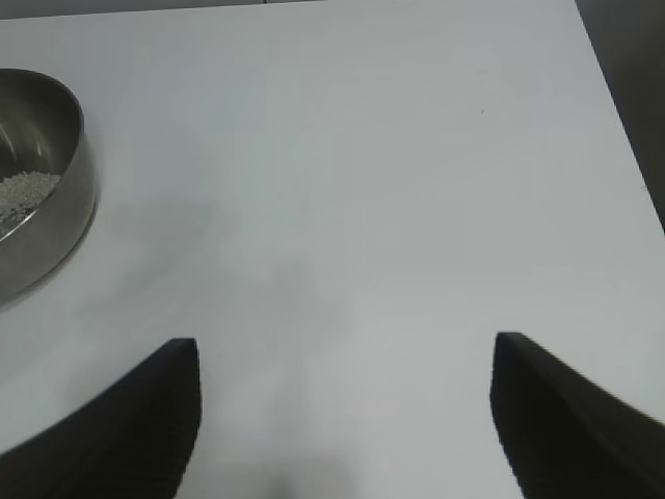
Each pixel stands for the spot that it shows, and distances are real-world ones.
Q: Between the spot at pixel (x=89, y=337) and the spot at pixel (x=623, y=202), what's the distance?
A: 411 mm
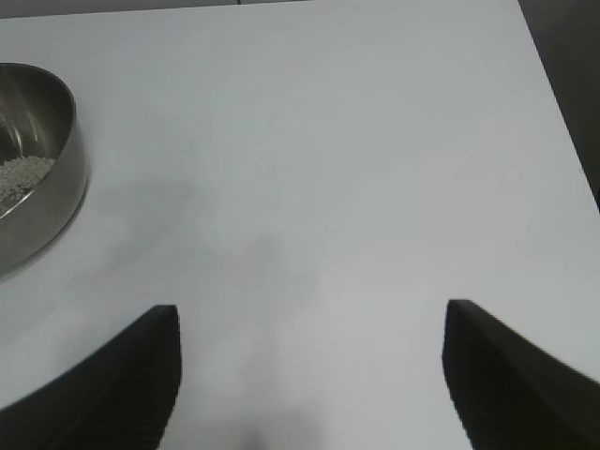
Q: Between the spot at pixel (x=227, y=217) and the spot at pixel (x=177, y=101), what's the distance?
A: 166 mm
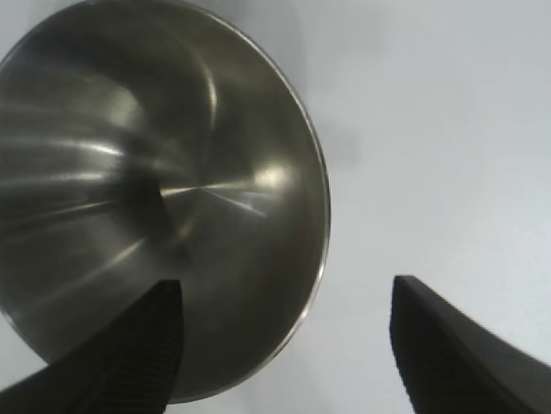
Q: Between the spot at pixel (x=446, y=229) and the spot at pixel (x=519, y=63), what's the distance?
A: 109 mm
